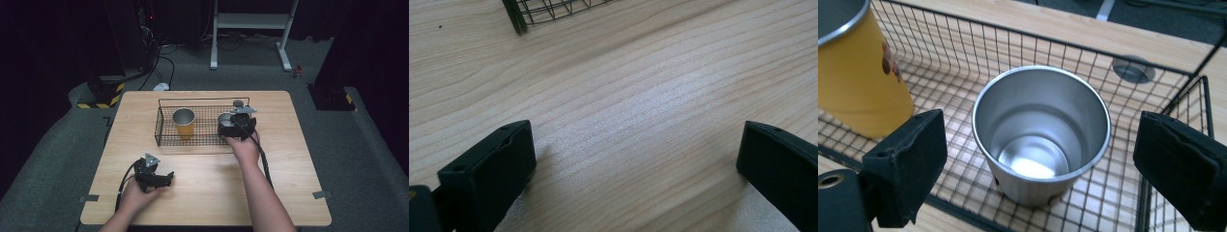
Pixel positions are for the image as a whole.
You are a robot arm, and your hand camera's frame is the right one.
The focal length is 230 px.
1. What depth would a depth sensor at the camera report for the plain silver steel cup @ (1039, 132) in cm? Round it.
About 20 cm.
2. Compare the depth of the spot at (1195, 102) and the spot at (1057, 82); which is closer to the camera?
The spot at (1057, 82).
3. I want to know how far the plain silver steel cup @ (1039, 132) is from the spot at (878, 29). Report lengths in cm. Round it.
About 15 cm.
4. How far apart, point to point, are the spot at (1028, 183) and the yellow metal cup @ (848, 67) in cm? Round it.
About 14 cm.
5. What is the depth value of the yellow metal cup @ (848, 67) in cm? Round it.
About 15 cm.
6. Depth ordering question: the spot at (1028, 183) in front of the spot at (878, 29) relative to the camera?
Yes.
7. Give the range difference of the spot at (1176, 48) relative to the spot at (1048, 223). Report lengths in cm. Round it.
About 12 cm.
